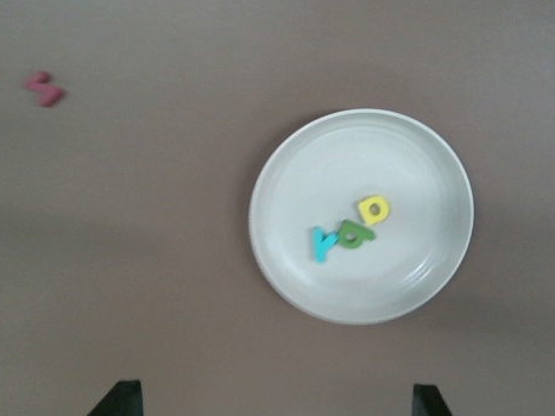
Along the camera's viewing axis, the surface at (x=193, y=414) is 50 centimetres out.
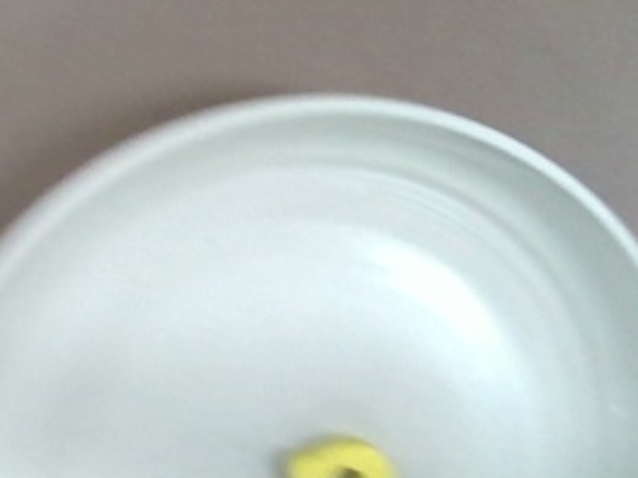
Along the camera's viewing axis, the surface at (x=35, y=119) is 22 centimetres out.
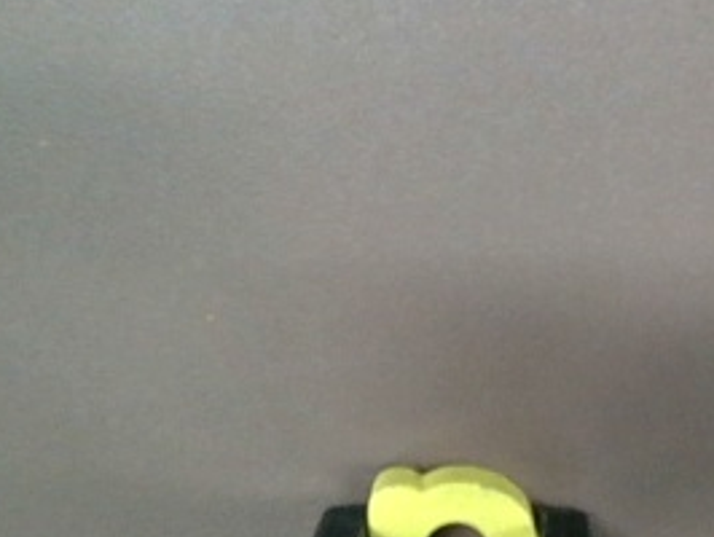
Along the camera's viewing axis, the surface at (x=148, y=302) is 17 centimetres out.
